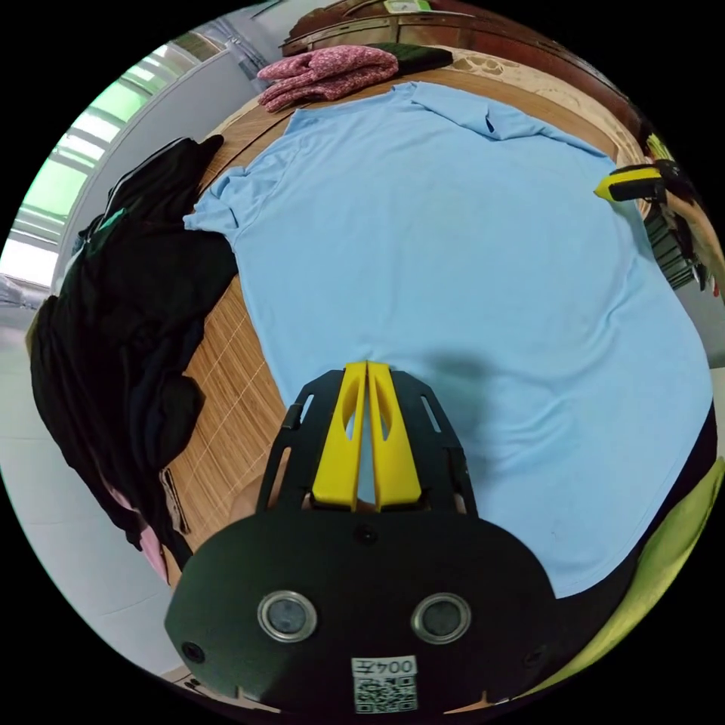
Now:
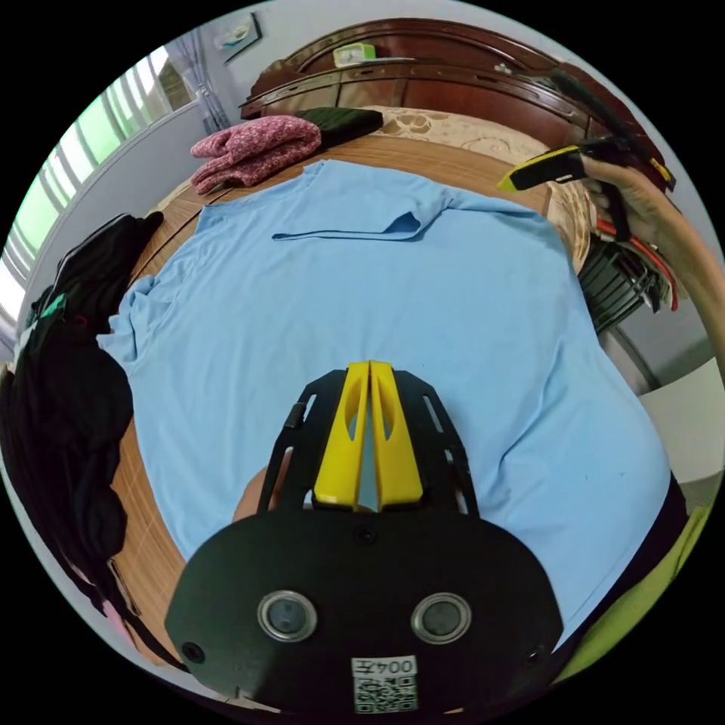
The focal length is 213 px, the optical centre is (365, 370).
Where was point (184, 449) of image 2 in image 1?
[316, 284]
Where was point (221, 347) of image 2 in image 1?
[359, 199]
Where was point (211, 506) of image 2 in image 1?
[352, 332]
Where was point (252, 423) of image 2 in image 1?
[409, 248]
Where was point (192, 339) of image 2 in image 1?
[317, 198]
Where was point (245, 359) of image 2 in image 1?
[391, 205]
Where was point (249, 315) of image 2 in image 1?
[386, 177]
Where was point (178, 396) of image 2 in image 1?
[306, 242]
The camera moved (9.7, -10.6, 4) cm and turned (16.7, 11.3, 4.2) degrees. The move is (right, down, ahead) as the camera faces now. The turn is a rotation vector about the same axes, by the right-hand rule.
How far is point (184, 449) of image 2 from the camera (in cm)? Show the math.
Match in image 1: (316, 284)
Lens distortion: too large to triangulate
Depth ≈ 16.7 cm
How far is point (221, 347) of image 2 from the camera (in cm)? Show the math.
Match in image 1: (359, 199)
Lens distortion: too large to triangulate
Depth ≈ 20.6 cm
